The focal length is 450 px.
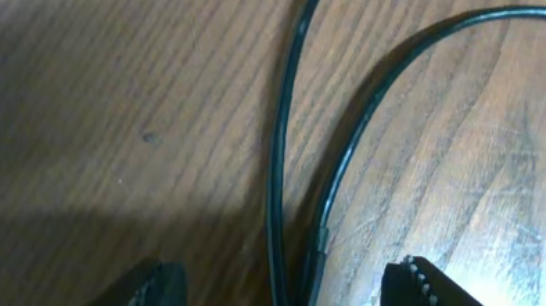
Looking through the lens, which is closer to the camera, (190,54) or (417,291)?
(417,291)

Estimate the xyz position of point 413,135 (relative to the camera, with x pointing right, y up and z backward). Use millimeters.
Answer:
(44, 6, -140)

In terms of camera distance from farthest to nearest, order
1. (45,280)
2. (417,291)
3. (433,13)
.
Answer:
(433,13), (45,280), (417,291)

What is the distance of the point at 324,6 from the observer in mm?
151

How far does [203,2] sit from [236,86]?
0.108ft

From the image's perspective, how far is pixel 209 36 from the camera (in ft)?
0.483

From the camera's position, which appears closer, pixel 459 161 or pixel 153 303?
pixel 153 303

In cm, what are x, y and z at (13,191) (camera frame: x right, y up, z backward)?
(-7.6, -1.1, -13.5)

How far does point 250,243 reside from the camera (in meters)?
0.132

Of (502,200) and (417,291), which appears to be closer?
(417,291)

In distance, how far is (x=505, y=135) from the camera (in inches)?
5.52

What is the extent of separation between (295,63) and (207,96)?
0.030m

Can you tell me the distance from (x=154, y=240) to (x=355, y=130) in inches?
2.67

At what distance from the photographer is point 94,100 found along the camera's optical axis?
0.142m

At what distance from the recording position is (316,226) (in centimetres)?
13.1

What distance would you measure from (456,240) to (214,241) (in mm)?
71

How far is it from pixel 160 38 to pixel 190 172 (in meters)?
0.046

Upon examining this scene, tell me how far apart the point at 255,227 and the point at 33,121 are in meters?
0.076

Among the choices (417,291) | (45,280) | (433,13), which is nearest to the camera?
(417,291)

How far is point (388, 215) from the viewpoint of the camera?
0.134 m

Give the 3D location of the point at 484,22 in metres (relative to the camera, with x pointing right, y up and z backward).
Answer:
(0.073, 0.045, -0.150)

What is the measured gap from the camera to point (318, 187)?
13.6cm

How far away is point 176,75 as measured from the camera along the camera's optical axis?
14.4 centimetres
